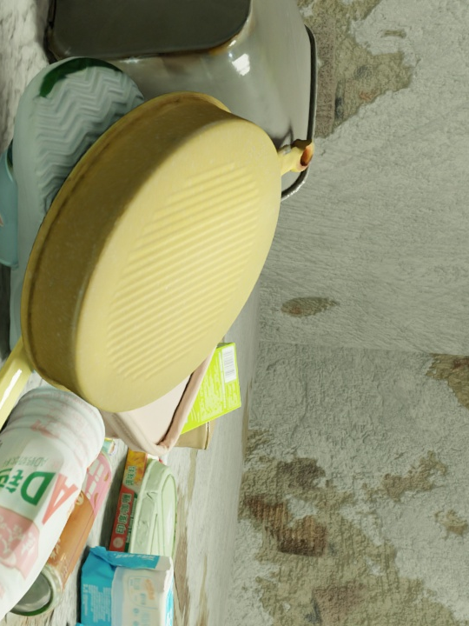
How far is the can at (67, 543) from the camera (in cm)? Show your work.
Opposite edges: (114, 443), (20, 616)
True size ≈ 14.5 cm
Size in pixels = √((114 − 20)² + (616 − 443)²) = 197 px
Focal length ≈ 800 px
Depth = focal length × true size ÷ size in pixels = 800 × 14.5 ÷ 197 = 58.9 cm
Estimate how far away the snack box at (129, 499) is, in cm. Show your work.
Opposite edges: (140, 452), (118, 551)
True size ≈ 12.4 cm
Size in pixels = √((140 − 118)² + (551 − 452)²) = 101 px
Depth = focal length × true size ÷ size in pixels = 800 × 12.4 ÷ 101 = 98.2 cm
